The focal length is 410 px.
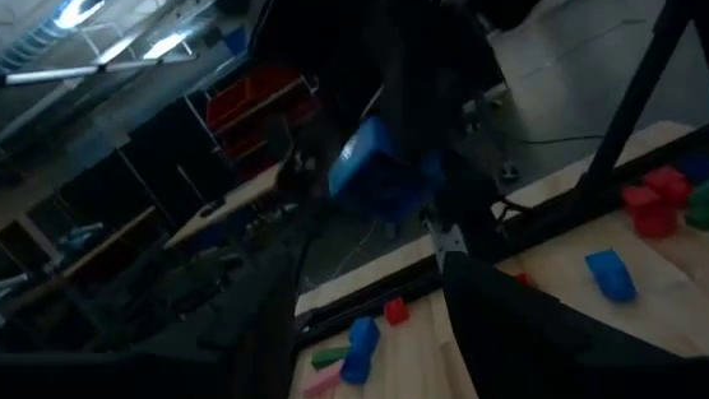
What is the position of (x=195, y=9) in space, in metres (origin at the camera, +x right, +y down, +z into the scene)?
(-1.684, -2.010, 4.288)

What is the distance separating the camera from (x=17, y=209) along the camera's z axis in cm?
433.1

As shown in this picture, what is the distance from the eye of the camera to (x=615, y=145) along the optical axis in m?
0.56

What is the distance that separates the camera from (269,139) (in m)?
3.65

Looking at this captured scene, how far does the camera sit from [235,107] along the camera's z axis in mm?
3820

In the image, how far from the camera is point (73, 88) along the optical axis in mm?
4293

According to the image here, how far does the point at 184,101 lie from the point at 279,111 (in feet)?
3.79

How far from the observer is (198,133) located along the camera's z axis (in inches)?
165.62

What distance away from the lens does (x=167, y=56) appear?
4.48 m

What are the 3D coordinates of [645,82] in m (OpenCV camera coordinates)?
(0.371, -0.150, 0.532)

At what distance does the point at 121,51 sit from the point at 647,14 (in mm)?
5030

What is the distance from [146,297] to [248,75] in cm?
212.0

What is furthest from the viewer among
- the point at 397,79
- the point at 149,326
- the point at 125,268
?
the point at 125,268

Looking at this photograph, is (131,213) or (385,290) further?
(131,213)

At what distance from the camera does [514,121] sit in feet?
11.18

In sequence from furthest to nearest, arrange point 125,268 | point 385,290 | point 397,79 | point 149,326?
point 125,268 → point 149,326 → point 385,290 → point 397,79

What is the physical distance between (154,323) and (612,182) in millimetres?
2588

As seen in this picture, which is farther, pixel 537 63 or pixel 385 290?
pixel 537 63

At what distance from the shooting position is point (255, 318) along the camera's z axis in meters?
0.07

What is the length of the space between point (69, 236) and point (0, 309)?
0.91 m

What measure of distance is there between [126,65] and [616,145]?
16.019ft

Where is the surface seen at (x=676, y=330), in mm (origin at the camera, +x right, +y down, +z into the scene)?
(306, 125, 398)
